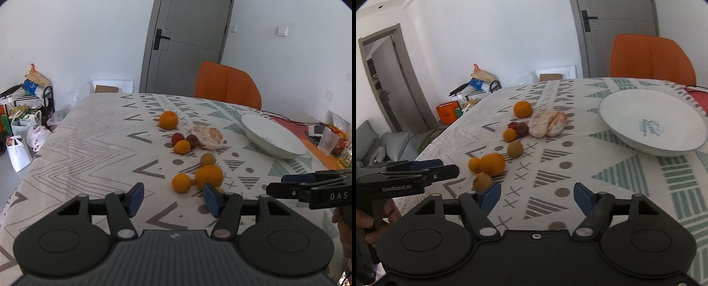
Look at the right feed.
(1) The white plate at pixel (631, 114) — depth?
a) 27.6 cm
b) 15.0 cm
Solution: a)
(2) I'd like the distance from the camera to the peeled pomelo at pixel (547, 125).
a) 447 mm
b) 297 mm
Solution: b)
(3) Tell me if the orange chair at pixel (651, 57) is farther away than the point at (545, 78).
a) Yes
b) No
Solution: b)
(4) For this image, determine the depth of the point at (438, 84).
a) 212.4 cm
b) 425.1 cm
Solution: a)
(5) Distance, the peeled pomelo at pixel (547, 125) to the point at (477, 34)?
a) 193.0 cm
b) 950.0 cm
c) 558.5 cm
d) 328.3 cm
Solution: a)
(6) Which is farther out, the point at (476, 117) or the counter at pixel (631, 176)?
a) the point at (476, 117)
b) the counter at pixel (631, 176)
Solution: a)
